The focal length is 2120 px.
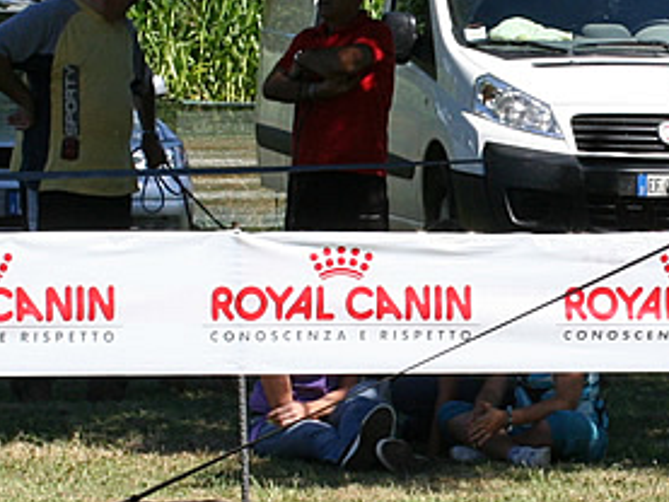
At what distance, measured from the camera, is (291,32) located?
15821mm

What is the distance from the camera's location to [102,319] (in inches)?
245

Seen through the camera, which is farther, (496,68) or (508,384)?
(496,68)

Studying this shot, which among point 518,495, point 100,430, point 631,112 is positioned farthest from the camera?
point 631,112

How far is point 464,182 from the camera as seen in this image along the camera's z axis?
12531mm

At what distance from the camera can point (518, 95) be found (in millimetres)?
12675

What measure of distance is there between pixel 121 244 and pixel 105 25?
490 cm

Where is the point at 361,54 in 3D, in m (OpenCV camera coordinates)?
(0.13, -0.96, 10.46)

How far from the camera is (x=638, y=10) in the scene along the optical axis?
45.4ft

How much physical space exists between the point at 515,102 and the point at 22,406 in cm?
352

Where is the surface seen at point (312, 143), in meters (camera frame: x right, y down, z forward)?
(-0.11, -0.54, 10.82)

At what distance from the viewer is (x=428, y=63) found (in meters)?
13.2

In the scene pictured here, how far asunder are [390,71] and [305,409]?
416 cm

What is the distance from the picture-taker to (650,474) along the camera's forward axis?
9.22 meters

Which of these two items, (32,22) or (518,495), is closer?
(518,495)

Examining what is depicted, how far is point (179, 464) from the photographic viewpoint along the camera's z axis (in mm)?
9502

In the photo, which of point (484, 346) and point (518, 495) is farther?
point (518, 495)

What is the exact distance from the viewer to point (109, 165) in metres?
11.0

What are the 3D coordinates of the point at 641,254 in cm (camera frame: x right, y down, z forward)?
(91, 1, 627)

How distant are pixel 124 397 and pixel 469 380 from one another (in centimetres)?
241

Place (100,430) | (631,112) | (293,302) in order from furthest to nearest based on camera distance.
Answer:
1. (631,112)
2. (100,430)
3. (293,302)

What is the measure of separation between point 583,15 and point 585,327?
24.4 ft

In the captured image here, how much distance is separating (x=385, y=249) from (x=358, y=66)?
420cm
